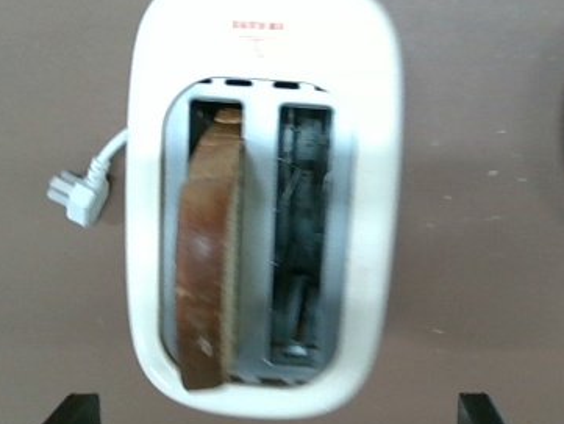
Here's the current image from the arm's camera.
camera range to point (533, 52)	40.5 centimeters
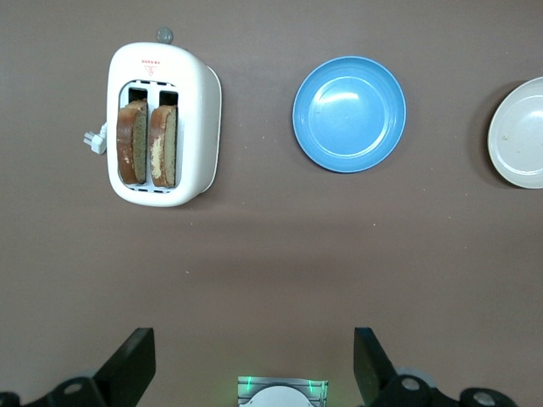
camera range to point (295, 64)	59.8 centimeters
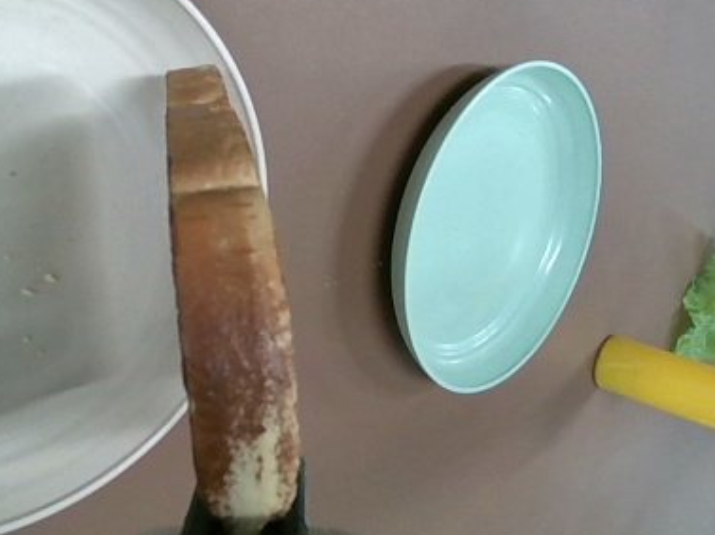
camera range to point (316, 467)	41.0 centimeters
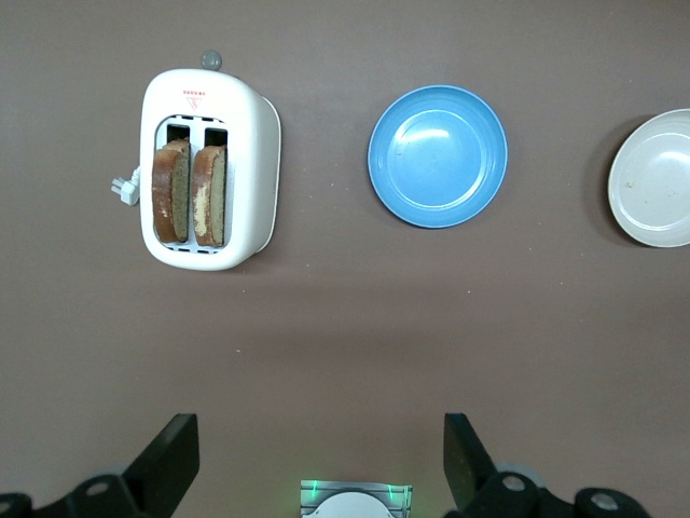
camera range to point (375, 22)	58.0 centimeters
